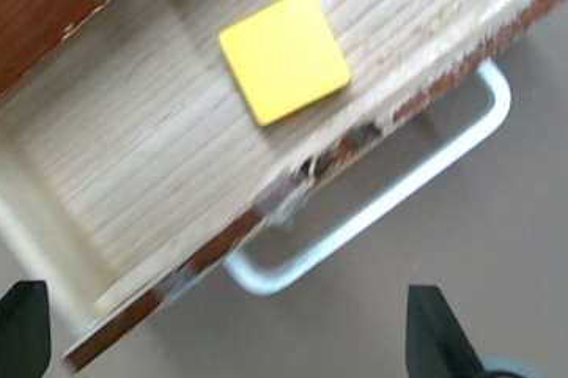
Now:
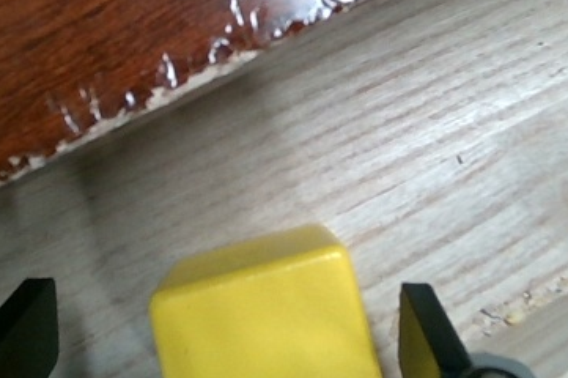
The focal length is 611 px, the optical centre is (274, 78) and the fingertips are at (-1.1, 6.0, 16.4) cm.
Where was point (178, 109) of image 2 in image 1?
out of view
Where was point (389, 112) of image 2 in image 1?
out of view
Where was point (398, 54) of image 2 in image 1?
out of view
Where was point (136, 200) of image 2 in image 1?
[207, 11]
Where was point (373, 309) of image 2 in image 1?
[349, 42]
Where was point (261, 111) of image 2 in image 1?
out of view
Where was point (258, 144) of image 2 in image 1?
out of view
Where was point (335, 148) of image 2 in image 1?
out of view
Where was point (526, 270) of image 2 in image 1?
[437, 1]
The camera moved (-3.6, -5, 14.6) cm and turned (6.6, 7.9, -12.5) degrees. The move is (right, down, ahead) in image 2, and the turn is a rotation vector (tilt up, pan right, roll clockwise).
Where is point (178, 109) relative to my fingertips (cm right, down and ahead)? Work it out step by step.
Match in image 1: out of view, so can't triangulate
Depth by eye ≈ 19.5 cm
Right of the camera = (x − centre x) × depth / focal length = (178 − 274) × 19.5 / 611 = -3.1 cm
Down from the camera = (y − centre y) × depth / focal length = (109 − 78) × 19.5 / 611 = 1.0 cm
Offset = (right, down, depth) − fingertips = (-3.1, 1.0, 19.5) − (-1.1, 6.0, 16.4) = (-2.0, -5.0, 3.1) cm
Between the fingers? no
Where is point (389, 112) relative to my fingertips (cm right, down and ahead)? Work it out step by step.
Match in image 1: out of view, so can't triangulate
Depth by eye ≈ 19.8 cm
Right of the camera = (x − centre x) × depth / focal length = (389 − 274) × 19.8 / 611 = 3.7 cm
Down from the camera = (y − centre y) × depth / focal length = (112 − 78) × 19.8 / 611 = 1.1 cm
Offset = (right, down, depth) − fingertips = (3.7, 1.1, 19.8) − (-1.1, 6.0, 16.4) = (4.8, -4.9, 3.4) cm
Between the fingers? no
